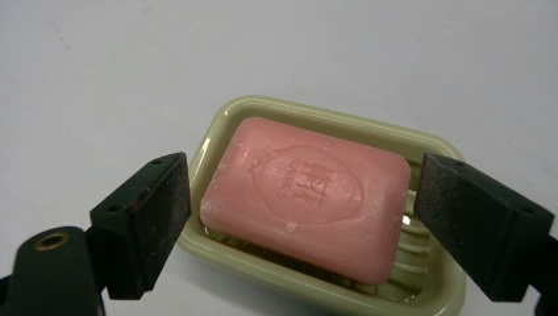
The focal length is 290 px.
Where should a robot be, left or right of the pale green soap dish located at x=423, y=291, to pull it away from the side edge of the picture it's nearest?
A: left B: right
-> A: left
Which half of the picture would contain the part of the pale green soap dish located at x=423, y=291, right or left, after a flip that keeps the top and bottom edges where they are?
A: left B: right
-> A: left
